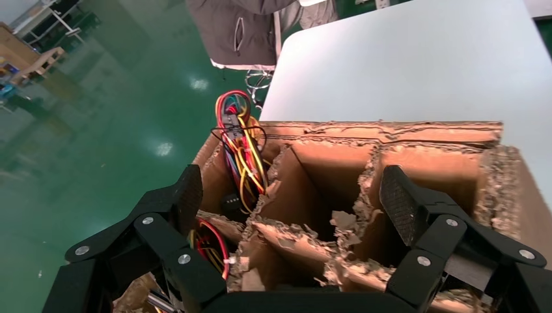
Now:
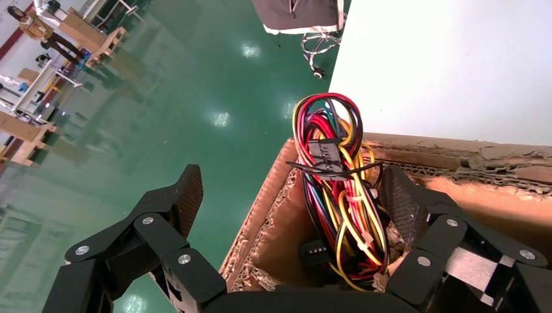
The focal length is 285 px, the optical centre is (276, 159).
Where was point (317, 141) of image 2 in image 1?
[226, 114]
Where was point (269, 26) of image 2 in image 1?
[215, 60]
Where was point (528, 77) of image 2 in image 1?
[393, 109]
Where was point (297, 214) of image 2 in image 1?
[219, 177]
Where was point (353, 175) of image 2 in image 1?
[244, 131]
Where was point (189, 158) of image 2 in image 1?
[127, 184]
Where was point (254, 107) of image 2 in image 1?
[198, 135]
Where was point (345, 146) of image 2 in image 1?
[241, 116]
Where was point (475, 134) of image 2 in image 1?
hidden
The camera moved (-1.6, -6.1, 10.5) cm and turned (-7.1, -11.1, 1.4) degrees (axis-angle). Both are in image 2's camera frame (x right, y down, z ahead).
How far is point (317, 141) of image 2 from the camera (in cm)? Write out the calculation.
Same point in image 1: (226, 114)
Lens distortion: small
With the camera's turn undone = (226, 114) rotated by (7.1, 11.1, -1.4) degrees = (280, 78)
Disparity in y = 78 − 141 = -63 px
Pixels from centre = 78 − 159 = -81 px
Depth = (focal length × move down − pixels from centre × move ahead) / disparity = (285 × (-6.1) − (-81) × 10.5) / (-63) = (-1738.5 − (-850.5)) / (-63) = -888 / (-63) = 14.1 cm
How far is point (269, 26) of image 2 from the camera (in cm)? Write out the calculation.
Same point in image 1: (215, 60)
Lens distortion: small
With the camera's turn undone = (215, 60) rotated by (7.1, 11.1, -1.4) degrees = (267, 22)
Disparity in y = 22 − 26 = -4 px, too small to triangulate
Depth by eye ≈ 123.6 cm
